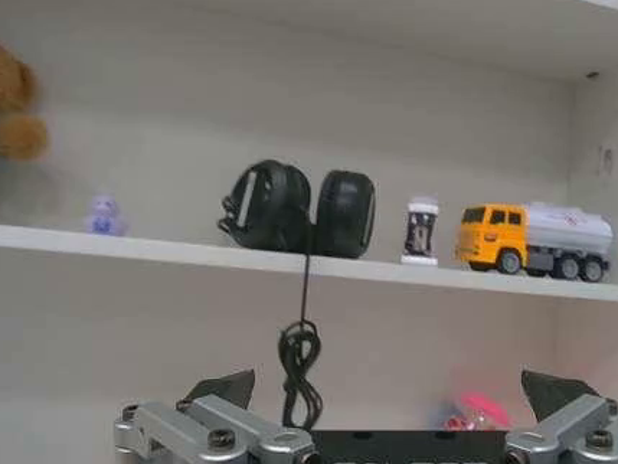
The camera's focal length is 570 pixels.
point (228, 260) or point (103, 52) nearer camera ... point (228, 260)
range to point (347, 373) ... 80 centimeters
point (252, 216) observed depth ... 59 centimeters
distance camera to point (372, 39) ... 82 centimeters
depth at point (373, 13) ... 74 centimeters
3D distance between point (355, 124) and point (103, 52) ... 35 centimeters
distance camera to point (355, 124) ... 82 centimeters
